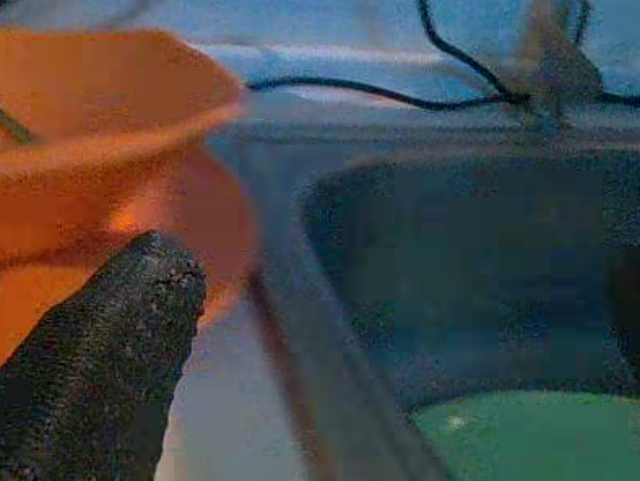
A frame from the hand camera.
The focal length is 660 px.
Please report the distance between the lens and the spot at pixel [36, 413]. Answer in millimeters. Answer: 63 mm
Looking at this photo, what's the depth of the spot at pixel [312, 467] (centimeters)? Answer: 17.2 cm
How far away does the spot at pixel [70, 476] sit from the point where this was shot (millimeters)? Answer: 64 mm
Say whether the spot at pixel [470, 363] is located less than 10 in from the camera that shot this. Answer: No
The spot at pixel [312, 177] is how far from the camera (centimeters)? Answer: 35.3 cm
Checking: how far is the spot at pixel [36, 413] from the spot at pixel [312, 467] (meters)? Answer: 0.120 m
